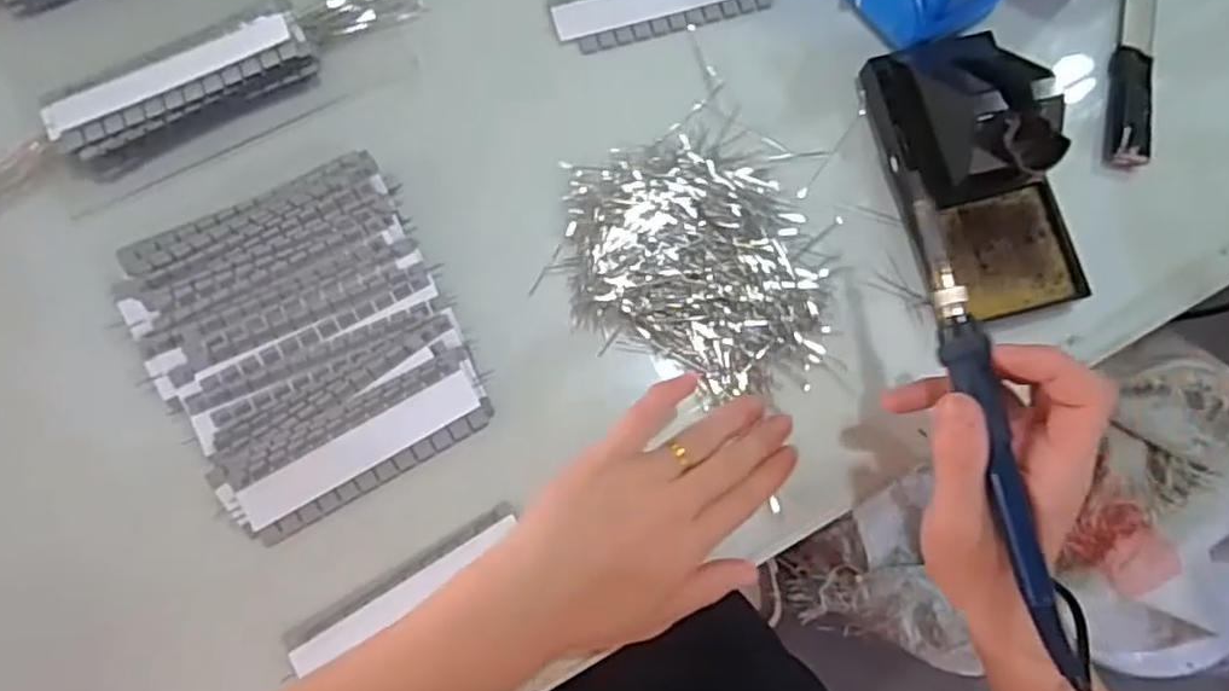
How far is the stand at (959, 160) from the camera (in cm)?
40.5
